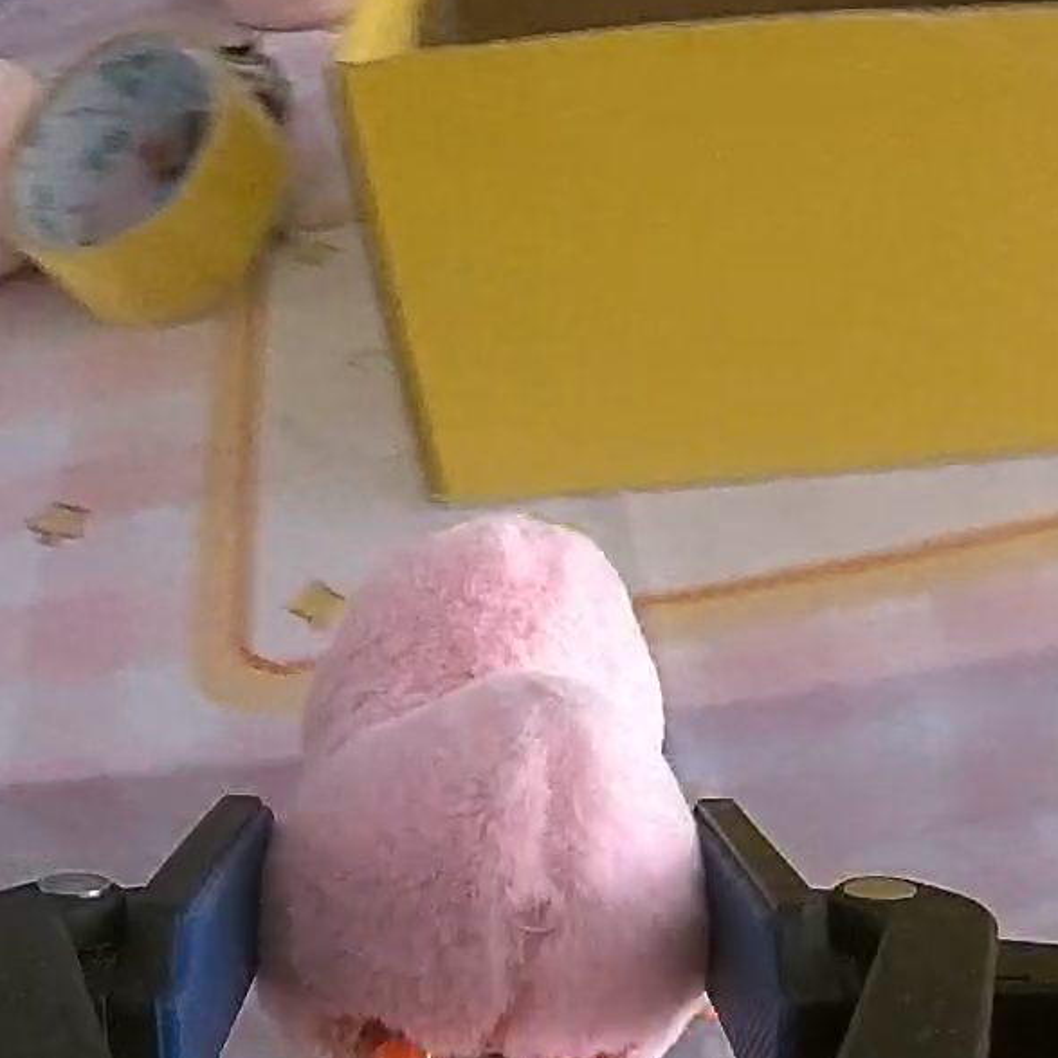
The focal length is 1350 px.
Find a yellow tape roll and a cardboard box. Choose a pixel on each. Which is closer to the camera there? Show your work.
Yellow tape roll: at (132, 128), depth ~ 44.1 cm
Cardboard box: at (912, 112), depth ~ 25.4 cm
Comparison: 25.4 < 44.1
Answer: cardboard box
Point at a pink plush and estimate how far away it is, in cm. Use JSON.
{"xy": [482, 876], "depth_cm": 10.9}
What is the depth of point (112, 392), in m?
0.391
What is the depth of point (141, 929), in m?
0.097
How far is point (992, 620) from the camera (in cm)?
28.0
